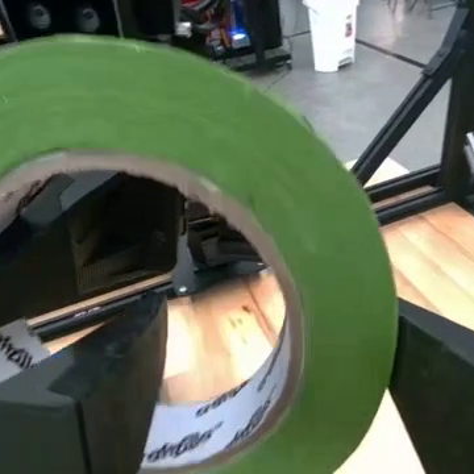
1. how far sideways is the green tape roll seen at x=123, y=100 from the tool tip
Roughly 1.2 in left for the green tape roll seen at x=123, y=100.
